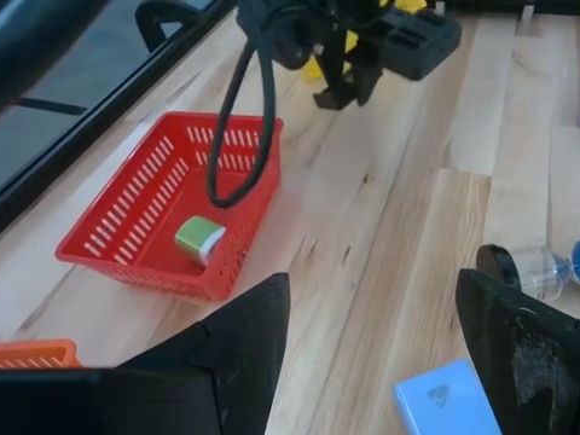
Measured sideways from the fingers, the position of the red basket at (117, 242) is eighteen centimetres to the left.
The fingertips would come level with the red basket at (117, 242) after a forward move of seventeen centimetres.
